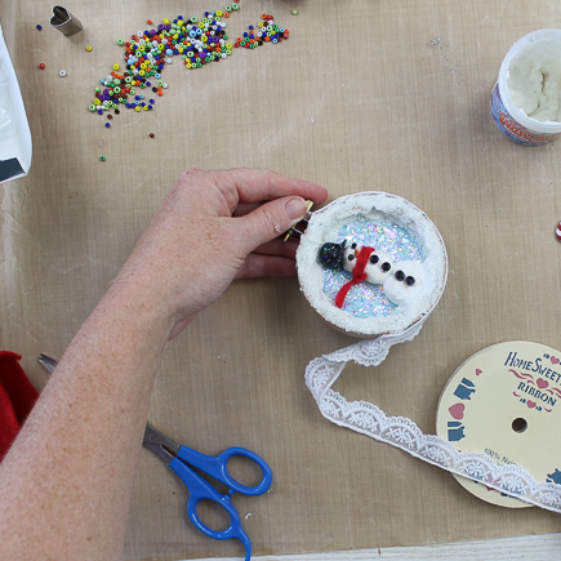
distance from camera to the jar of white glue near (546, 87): 33.9 centimetres.
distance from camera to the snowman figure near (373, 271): 31.9 centimetres.
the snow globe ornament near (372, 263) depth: 31.7 centimetres.
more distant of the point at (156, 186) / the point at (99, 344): The point at (156, 186).
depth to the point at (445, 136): 36.3 centimetres.
